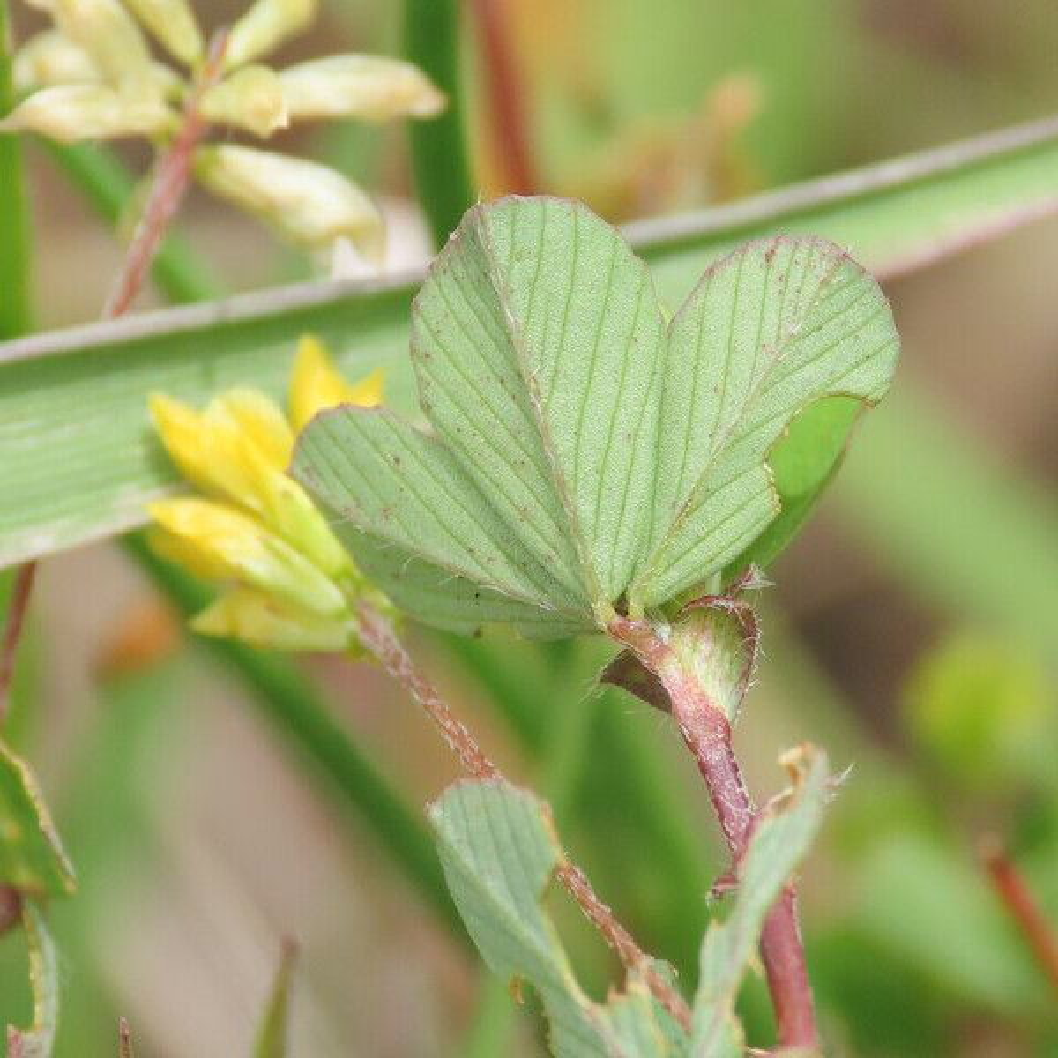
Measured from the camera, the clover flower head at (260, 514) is 6 centimeters away.
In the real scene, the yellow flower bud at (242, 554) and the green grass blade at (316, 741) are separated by 2 centimeters, point to point.
